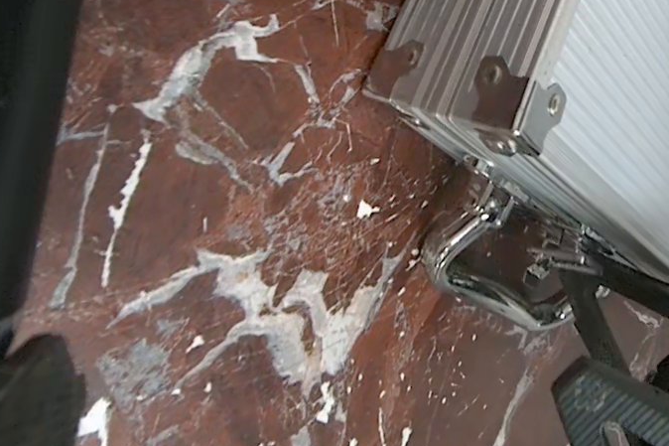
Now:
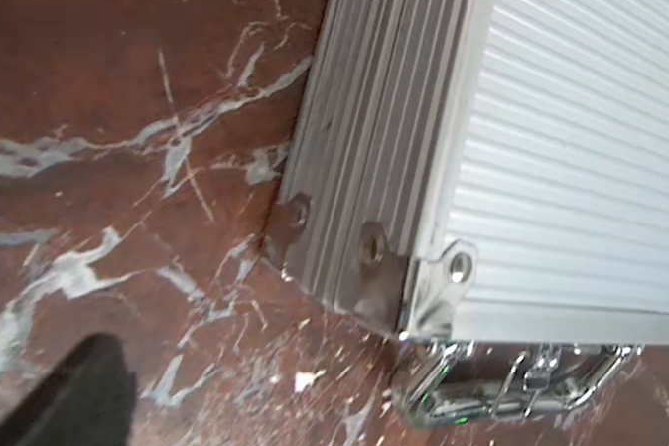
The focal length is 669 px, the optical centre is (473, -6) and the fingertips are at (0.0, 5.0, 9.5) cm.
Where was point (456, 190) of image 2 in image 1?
[561, 49]
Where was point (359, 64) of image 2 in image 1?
out of view
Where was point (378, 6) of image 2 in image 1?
out of view
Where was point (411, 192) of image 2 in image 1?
[532, 36]
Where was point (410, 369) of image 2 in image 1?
[440, 232]
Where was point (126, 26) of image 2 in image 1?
out of view
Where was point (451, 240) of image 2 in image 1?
[554, 81]
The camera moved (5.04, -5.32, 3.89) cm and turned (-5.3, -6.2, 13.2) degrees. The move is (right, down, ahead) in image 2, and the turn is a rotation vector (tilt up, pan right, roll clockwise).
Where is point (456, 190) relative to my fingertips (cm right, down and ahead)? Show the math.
Match in image 1: (561, 49)
Lens distortion: small
With the camera's turn undone = (561, 49) rotated by (5.3, 6.2, -13.2) degrees = (639, -42)
Disparity in y = -42 - 190 = -232 px
Pixels from centre = -42 - (-6) = -36 px
Depth = (focal length * move down - pixels from centre * move ahead) / disparity = (669 * (-5.32) - (-36) * 3.89) / (-232) = (-3559.08 - (-140.04)) / (-232) = -3419.04 / (-232) = 14.7 cm
Right of the camera ≈ -0.4 cm
Down from the camera ≈ 4.0 cm
Offset = (right, down, depth) - fingertips = (-0.4, 4.0, 14.7) - (0.0, 5.0, 9.5) = (-0.4, -1.0, 5.2) cm
Would the fingertips close on that exact spot? no
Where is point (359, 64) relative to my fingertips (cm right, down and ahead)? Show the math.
Match in image 1: out of view, so can't triangulate
Depth by eye ≈ 17.5 cm
Right of the camera = (x - centre x) * depth / focal length = (359 - 473) * 17.5 / 669 = -3.0 cm
Down from the camera = (y - centre y) * depth / focal length = (64 - (-6)) * 17.5 / 669 = 1.8 cm
Offset = (right, down, depth) - fingertips = (-3.0, 1.8, 17.5) - (0.0, 5.0, 9.5) = (-3.0, -3.2, 8.0) cm
Would the fingertips close on that exact spot? no
